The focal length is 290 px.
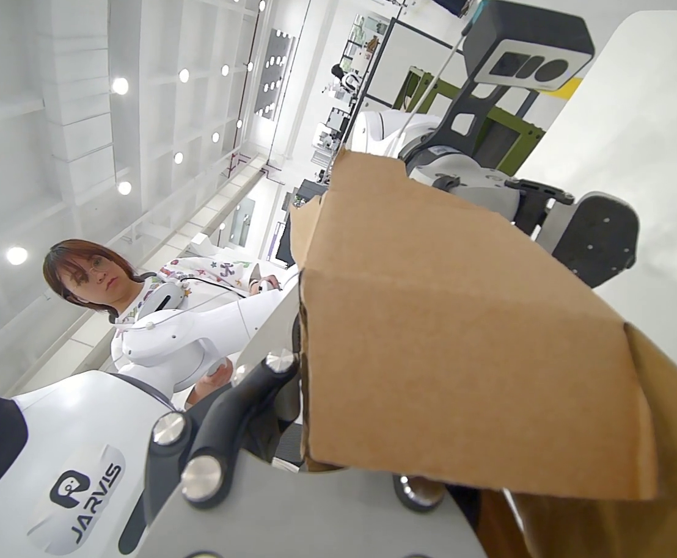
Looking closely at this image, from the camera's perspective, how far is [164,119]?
4759 mm

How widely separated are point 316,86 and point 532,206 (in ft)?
21.433

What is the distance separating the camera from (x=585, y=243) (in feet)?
0.570

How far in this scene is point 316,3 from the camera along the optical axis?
4.970 metres

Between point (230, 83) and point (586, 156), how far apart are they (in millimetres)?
7190

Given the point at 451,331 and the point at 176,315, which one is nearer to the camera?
the point at 451,331

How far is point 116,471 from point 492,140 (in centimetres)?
112.2

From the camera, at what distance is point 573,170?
14.81 inches

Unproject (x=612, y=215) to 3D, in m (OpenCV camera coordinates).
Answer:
(0.157, -0.036, 0.160)

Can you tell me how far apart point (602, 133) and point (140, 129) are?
5.888m

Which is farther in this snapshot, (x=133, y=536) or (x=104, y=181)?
(x=104, y=181)

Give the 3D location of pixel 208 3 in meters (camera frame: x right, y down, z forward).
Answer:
(-2.200, -4.673, 4.446)

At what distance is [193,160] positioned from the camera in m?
5.883

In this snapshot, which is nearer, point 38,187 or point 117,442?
point 117,442

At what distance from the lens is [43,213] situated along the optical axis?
3.718 meters

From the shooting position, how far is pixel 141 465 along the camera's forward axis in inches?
11.71

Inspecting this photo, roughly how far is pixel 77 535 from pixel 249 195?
6.658 metres

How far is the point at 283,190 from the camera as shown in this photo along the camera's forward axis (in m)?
6.255

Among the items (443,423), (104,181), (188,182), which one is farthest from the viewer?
(188,182)

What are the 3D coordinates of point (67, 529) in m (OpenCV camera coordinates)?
(-0.251, 0.234, 0.229)

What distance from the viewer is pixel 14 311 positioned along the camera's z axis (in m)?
3.665

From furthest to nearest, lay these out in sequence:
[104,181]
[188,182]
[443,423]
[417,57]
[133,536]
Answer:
[188,182]
[104,181]
[417,57]
[133,536]
[443,423]

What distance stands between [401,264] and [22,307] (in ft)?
19.458
